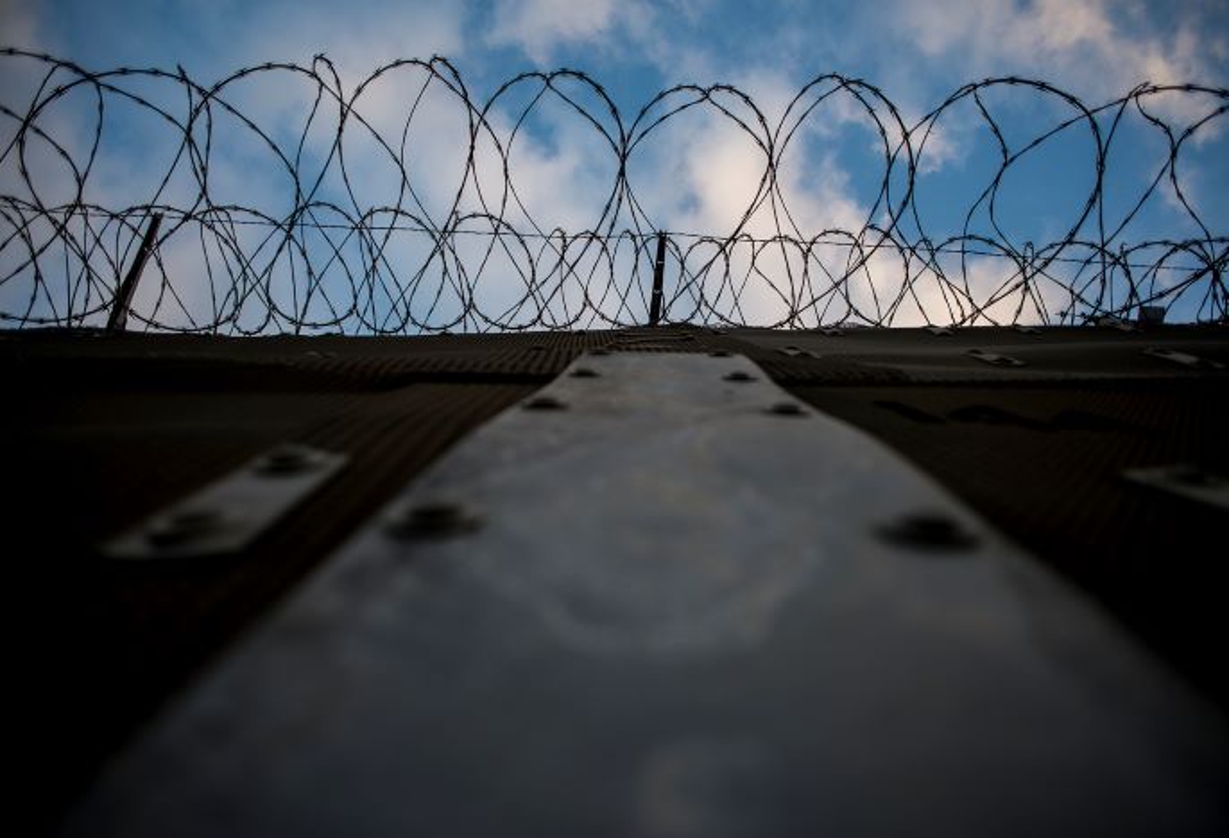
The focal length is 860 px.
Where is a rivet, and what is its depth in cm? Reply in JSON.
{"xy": [928, 532], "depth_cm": 33.5}
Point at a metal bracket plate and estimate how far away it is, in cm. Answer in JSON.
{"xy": [230, 507], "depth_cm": 40.8}
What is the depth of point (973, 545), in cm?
32.5
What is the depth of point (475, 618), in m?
0.30
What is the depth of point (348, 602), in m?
0.30
